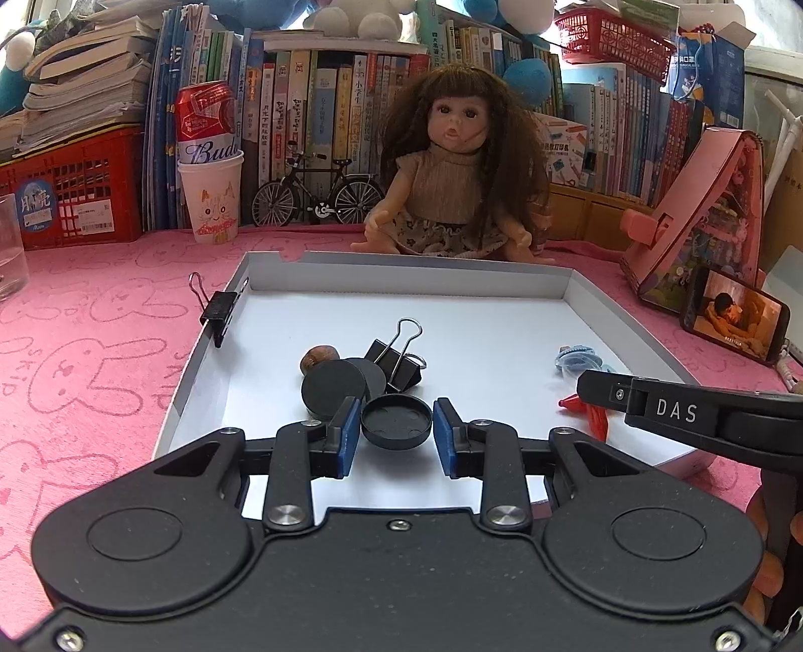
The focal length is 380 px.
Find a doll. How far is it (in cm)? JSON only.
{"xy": [451, 185], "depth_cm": 38.8}
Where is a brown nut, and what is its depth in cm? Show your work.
Position in the image: (316, 358)
Edges: (299, 366), (334, 348)
Size in the image = √((334 − 299)² + (366 − 348)²) = 39 px
Real size ≈ 2.2 cm
Distance from the camera = focal length × real size / size in the image = 380 × 2.2 / 39 = 21.4 cm
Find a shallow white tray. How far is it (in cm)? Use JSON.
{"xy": [402, 264], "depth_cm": 30.9}
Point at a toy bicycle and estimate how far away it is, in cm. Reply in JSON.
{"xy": [316, 194], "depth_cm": 45.3}
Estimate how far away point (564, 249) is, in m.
0.509
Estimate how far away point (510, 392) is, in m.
0.223
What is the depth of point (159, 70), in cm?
30.9
